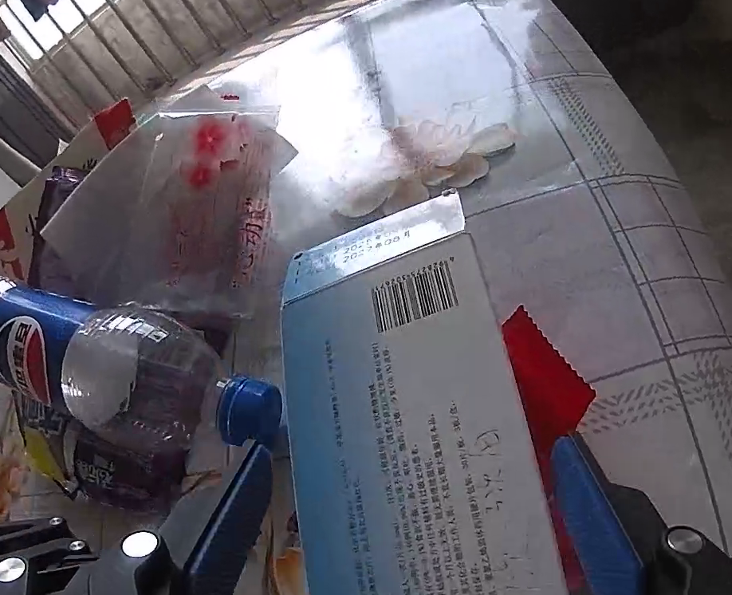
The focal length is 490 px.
At which pixel can you see the medicine box, and how far away, in millimetres? x=422, y=474, 124 millimeters
How far is the point at x=101, y=353 from where the picture was taken? Its depth is about 201 millimeters.
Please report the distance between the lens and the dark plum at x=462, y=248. I don't see any dark plum in this image.
nearer the camera? the Pepsi bottle at x=95, y=363 or the point at x=558, y=87 The Pepsi bottle at x=95, y=363 is the nearer one.
Point to a red wrapper, then give the depth in millimetres. x=545, y=371, 146 millimeters
